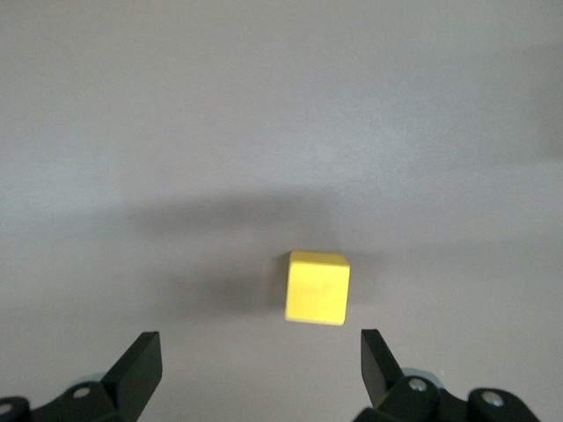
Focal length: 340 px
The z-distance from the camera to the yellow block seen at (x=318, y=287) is 0.275 meters.
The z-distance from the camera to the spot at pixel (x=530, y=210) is 0.317 meters.
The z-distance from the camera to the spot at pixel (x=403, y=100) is 0.312 meters.
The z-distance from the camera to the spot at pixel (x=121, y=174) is 0.325 meters.
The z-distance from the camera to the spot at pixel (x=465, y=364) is 0.331 meters.
